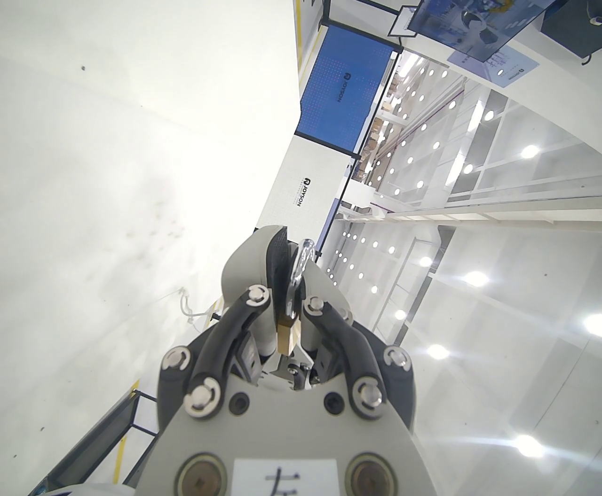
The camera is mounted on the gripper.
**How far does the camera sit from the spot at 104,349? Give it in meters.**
roughly 0.22 m

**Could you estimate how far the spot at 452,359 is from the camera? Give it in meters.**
roughly 5.91 m

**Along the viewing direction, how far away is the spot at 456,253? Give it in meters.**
roughly 6.65 m

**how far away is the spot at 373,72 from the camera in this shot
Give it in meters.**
roughly 2.77 m

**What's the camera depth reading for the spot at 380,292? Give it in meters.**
roughly 8.93 m

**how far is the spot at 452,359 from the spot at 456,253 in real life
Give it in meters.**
roughly 3.03 m

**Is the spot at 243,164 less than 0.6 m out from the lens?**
yep

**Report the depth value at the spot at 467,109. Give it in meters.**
roughly 6.20 m

